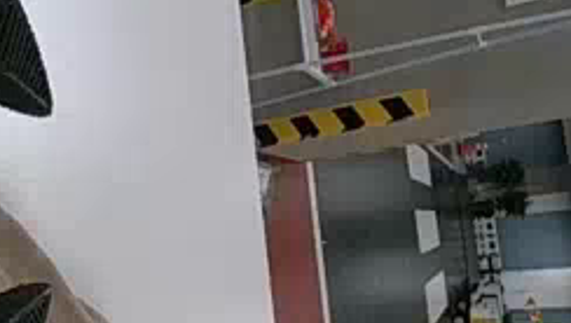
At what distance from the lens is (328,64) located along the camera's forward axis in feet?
6.266

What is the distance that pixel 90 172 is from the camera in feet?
0.965

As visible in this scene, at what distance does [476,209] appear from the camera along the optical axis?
43.595 ft

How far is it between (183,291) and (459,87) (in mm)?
1754

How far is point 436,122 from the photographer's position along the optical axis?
2.236 m

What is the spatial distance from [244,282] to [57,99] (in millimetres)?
231

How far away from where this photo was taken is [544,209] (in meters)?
12.868

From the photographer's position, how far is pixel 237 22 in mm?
505

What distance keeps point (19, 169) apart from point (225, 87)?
0.241m

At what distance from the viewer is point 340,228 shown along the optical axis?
3.499m

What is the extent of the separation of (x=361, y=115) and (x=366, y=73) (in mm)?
171

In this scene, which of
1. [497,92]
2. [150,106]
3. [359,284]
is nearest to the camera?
[150,106]

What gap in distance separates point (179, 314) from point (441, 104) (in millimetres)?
1760

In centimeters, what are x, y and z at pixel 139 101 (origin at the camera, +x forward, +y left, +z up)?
(34.7, 10.2, 4.1)

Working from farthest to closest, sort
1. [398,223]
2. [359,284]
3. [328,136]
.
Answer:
[398,223], [359,284], [328,136]

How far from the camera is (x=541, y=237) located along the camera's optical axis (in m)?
12.834

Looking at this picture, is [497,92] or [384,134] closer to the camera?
[497,92]

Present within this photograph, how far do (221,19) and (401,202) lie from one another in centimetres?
544.3

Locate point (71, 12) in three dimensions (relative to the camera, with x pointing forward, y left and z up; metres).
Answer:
(0.301, 0.130, 0.090)

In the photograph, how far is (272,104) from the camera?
2.191 m

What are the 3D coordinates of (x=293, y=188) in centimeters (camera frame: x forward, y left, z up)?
(280.8, -3.9, -15.1)

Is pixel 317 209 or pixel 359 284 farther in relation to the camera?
pixel 359 284

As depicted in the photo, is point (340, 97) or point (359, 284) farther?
point (359, 284)
